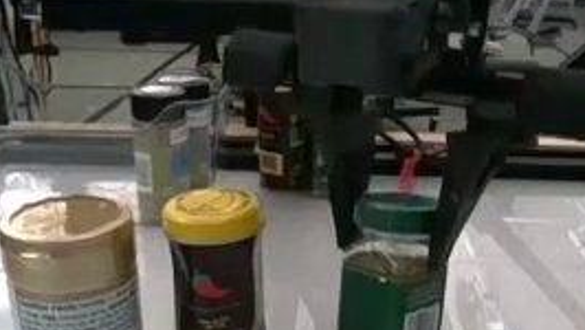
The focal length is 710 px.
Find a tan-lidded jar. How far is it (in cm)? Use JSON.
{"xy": [71, 311], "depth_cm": 31.2}
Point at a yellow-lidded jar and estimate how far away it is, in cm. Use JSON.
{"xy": [212, 293], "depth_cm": 34.7}
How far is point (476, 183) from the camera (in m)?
0.325
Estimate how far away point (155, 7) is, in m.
1.064
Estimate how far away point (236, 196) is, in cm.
35.6
